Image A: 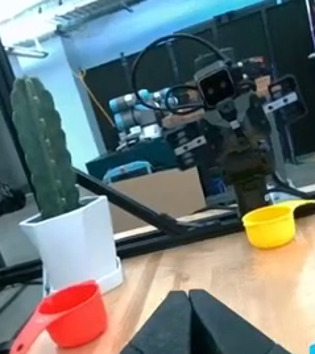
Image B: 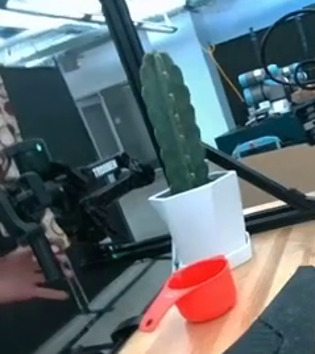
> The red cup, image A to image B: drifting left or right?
Right.
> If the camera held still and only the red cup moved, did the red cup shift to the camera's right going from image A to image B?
Yes.
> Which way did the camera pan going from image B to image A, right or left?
Right.
